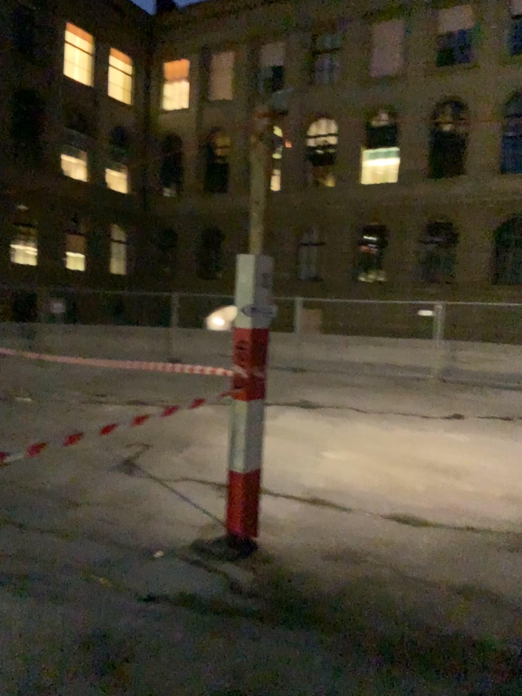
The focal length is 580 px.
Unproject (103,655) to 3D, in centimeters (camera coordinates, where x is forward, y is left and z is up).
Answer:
(269, 72, -145)

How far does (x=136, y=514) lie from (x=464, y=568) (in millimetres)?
2424

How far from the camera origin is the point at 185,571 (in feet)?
11.7

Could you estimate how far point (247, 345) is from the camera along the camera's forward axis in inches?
158

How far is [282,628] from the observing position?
2.99 m

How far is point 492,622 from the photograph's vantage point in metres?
3.15

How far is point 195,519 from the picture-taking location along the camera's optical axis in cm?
451

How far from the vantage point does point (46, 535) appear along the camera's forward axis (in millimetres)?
4082

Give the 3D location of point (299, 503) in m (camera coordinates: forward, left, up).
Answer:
(4.81, -0.32, -1.34)

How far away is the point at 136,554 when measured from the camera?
377cm

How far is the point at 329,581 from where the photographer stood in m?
3.60

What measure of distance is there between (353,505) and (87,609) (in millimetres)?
2402

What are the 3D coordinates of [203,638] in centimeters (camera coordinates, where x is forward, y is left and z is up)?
(286, 28, -147)

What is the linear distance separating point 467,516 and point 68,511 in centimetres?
313

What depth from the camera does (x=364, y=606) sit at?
10.6ft
